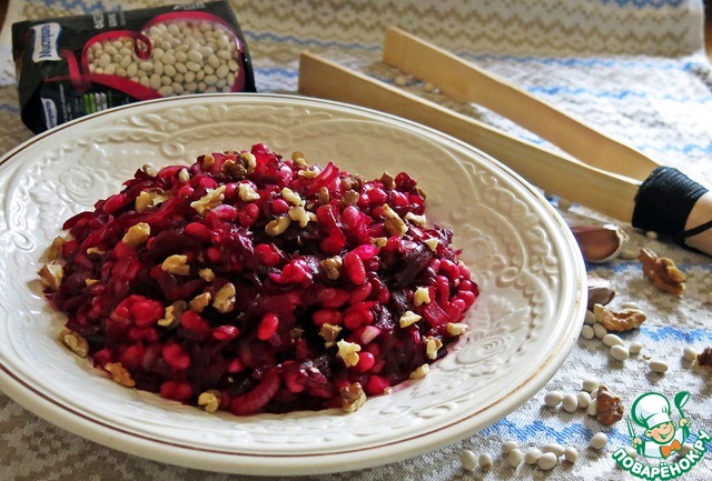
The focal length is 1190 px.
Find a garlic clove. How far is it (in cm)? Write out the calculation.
Position in the image: (600, 241)
Edges: (574, 237), (624, 244)
Apparent span = √((624 - 574)² + (244 - 237)²) = 50 px
True span ≈ 2.4 cm
Depth = focal length · true span / apparent span = 1190 · 2.4 / 50 = 57.1 cm
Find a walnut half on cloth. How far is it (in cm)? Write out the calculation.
Position in the image: (662, 272)
Edges: (640, 252), (683, 290)
Apparent span = √((683 - 640)² + (290 - 252)²) = 57 px
True span ≈ 2.7 cm
Depth = focal length · true span / apparent span = 1190 · 2.7 / 57 = 56.4 cm
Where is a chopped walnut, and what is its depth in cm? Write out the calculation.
Position in the image: (619, 318)
Edges: (593, 316), (644, 321)
Apparent span = √((644 - 593)² + (321 - 316)²) = 51 px
True span ≈ 2.3 cm
Depth = focal length · true span / apparent span = 1190 · 2.3 / 51 = 53.7 cm
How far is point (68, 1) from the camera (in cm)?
70.6
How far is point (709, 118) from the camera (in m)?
0.70
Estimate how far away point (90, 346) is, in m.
0.45
